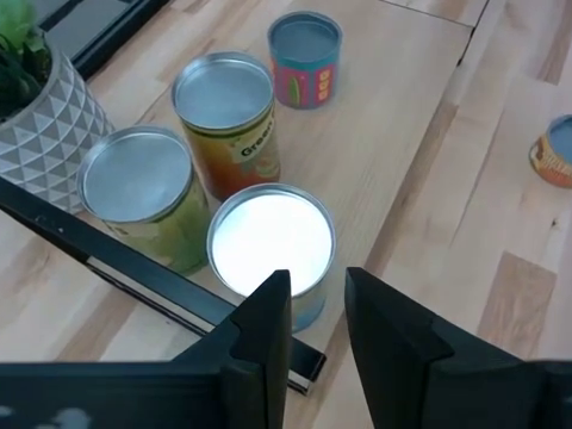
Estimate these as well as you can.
Work out how far the spot at pixel (529, 194) is from the camera's viewpoint.
376 mm, roughly.
Figure out whether the spot at pixel (434, 236) or the spot at pixel (20, 144) is nearer the camera.
Going with the spot at pixel (20, 144).
what is distance of the spot at pixel (126, 217) to the camera
I'd estimate 216 mm.
closer to camera: the spot at pixel (403, 35) or the spot at pixel (324, 168)?
The spot at pixel (324, 168) is closest.
Could you work out the distance between the spot at pixel (126, 217) and the spot at pixel (529, 194)?
That's roughly 364 mm.
